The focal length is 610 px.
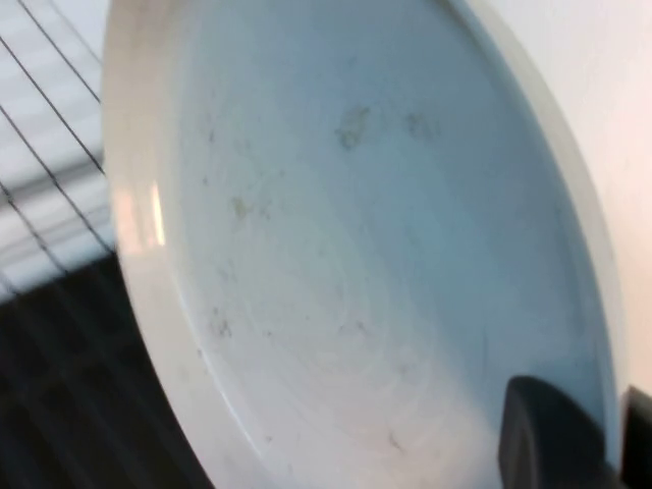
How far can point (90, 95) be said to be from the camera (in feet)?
2.01

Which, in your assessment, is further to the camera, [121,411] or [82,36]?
[82,36]

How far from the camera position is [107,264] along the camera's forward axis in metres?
0.52

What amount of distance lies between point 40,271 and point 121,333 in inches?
3.35

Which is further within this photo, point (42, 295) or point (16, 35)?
point (16, 35)

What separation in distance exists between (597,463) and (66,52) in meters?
0.67

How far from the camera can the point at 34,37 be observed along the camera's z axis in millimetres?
636

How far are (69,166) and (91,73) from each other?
0.410ft

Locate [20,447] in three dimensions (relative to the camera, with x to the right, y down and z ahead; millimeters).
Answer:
(-203, 135, 425)

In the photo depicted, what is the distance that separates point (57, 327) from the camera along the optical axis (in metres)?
0.48

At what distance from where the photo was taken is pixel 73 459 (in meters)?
0.43

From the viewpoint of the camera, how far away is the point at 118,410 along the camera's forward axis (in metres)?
0.46

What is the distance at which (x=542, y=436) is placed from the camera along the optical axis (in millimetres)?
90

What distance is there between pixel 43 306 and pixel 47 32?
322 millimetres

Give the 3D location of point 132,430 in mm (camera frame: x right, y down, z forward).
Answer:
(-134, 130, 450)

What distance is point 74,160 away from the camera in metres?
0.56
